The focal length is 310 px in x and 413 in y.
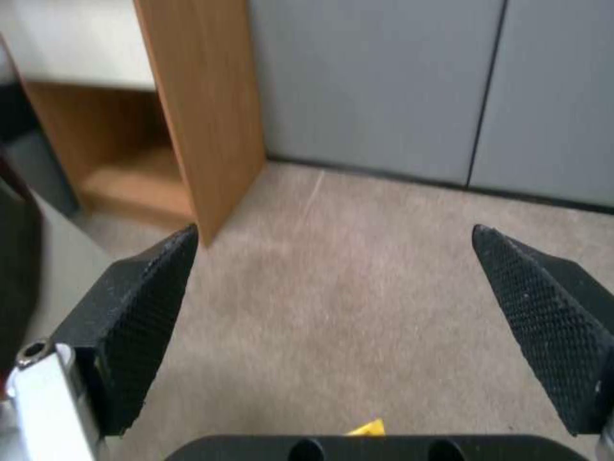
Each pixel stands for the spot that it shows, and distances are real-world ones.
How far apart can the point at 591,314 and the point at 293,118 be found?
79.9 cm

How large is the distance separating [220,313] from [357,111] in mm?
465

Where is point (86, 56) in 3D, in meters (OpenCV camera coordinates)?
(-0.399, -0.238, 0.560)

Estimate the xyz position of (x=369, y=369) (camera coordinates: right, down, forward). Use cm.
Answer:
(9.9, 16.4, 49.6)

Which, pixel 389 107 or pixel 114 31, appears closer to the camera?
pixel 114 31

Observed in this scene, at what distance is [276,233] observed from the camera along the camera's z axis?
2.373ft

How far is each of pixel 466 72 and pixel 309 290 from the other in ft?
1.473

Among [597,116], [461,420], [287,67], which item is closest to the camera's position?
[461,420]

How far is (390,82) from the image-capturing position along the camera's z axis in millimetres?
682

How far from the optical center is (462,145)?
69.2cm

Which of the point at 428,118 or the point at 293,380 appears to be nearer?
the point at 293,380

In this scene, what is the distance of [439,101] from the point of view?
0.663 meters

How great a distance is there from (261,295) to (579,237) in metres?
0.634

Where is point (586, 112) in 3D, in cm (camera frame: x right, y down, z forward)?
(51.3, -16.5, 56.7)

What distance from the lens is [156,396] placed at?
502mm

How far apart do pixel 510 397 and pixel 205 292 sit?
53.9 cm

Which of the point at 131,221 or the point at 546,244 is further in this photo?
the point at 131,221

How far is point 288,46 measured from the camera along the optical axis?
72.9 cm

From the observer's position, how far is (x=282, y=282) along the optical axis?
2.065ft

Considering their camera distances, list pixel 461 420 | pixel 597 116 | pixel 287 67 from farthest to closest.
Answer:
pixel 287 67
pixel 597 116
pixel 461 420

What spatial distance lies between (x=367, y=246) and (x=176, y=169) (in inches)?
20.32

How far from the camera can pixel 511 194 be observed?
703 millimetres

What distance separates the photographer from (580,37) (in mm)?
520
